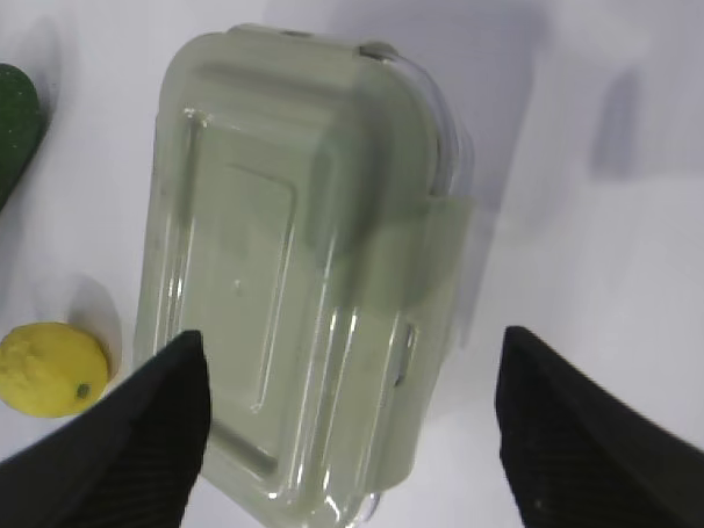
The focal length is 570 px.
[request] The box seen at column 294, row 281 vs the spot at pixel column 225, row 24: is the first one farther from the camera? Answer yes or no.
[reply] No.
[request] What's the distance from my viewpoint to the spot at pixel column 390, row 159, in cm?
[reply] 13.2 cm.
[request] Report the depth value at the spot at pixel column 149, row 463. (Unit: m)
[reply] 0.090 m.
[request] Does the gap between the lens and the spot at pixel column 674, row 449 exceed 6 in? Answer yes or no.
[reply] No.
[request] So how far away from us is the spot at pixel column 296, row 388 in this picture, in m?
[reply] 0.156 m.
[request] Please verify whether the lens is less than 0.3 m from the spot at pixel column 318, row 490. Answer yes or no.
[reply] Yes.
